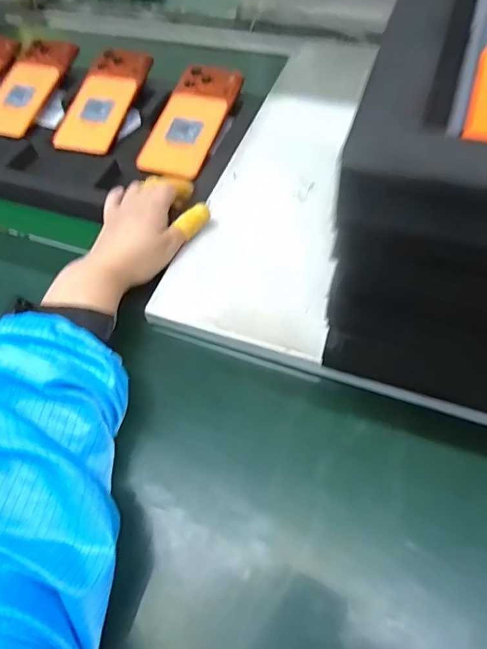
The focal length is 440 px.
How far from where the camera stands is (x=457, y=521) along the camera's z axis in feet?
0.945

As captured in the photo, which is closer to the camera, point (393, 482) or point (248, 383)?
point (393, 482)

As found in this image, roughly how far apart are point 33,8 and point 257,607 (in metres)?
0.916

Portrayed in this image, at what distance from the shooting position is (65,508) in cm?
25.4

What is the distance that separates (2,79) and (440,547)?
70.0 cm

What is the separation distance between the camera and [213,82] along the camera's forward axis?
51.5 centimetres

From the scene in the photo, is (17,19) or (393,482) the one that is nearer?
(393,482)

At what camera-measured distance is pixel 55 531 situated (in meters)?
0.248

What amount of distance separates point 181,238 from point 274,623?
292mm

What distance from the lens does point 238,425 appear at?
0.341 metres

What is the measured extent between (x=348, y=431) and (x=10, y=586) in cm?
22.7

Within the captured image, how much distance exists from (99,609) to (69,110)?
0.532 metres

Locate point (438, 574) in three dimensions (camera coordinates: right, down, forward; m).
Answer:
(0.119, 0.154, 0.276)

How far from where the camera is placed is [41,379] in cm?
25.9

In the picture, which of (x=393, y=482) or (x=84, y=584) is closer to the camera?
(x=84, y=584)

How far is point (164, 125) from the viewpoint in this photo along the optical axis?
0.495m

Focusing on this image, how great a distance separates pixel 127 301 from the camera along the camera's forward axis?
364 mm

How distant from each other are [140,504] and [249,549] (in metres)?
0.078

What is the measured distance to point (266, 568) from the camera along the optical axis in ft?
0.933

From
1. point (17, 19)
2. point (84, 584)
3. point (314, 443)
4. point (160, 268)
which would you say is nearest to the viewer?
point (84, 584)

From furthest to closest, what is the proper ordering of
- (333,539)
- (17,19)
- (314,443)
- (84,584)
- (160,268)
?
(17,19) > (160,268) > (314,443) > (333,539) > (84,584)

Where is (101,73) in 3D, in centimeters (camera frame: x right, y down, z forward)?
(-17.8, -31.3, 53.8)

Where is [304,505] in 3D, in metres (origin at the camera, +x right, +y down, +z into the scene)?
(0.041, 0.123, 0.302)
